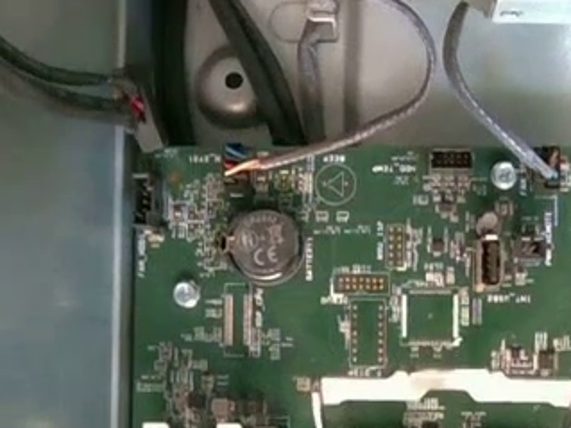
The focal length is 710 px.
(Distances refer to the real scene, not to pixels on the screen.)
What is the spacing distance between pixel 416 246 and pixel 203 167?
0.069m

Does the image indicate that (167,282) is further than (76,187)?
Yes

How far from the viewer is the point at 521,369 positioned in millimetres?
197

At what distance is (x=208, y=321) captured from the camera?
21.6cm

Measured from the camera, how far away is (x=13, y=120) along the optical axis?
0.167m

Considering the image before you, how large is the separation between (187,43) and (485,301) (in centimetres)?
12.9

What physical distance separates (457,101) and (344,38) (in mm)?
42

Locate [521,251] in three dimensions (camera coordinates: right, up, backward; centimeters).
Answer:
(6.8, -1.1, -19.8)

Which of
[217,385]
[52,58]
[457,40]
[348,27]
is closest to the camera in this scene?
[457,40]

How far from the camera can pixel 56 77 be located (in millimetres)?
164

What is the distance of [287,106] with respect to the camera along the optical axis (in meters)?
0.232

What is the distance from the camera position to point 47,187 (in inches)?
7.09

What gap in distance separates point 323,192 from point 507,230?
0.056 m

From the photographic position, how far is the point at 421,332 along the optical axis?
0.204 m

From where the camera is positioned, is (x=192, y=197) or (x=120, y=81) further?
(x=192, y=197)

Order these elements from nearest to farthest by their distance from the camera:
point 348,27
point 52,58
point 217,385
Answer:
point 52,58 < point 217,385 < point 348,27

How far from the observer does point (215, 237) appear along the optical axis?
214 millimetres

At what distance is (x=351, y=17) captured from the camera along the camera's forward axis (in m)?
0.237

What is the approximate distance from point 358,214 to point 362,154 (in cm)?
1.8

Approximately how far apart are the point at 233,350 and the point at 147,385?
28mm

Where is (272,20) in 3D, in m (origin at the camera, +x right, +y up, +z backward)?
(-0.003, 0.064, -0.246)

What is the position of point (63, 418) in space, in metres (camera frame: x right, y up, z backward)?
(-0.055, -0.051, -0.182)

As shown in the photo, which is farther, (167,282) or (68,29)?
(167,282)
